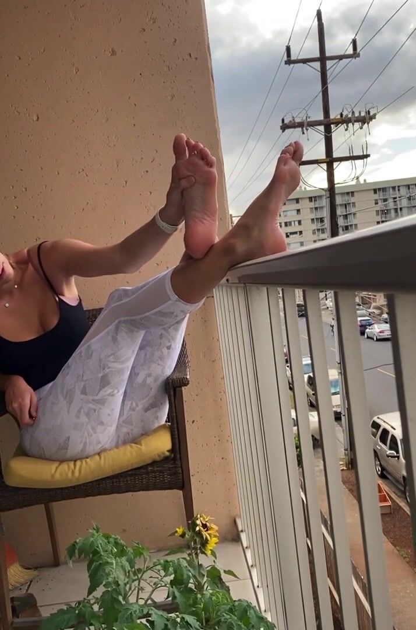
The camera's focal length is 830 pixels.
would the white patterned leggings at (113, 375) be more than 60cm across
No.
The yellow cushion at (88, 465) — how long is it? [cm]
It's 45.2cm long.
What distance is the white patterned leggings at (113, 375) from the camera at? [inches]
It's roughly 84.3in from the lens.
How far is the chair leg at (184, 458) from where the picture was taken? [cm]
The camera is 228.3cm from the chair leg at (184, 458).
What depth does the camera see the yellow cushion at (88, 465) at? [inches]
That's 86.5in.
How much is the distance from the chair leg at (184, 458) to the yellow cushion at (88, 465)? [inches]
My estimate is 10.6in.
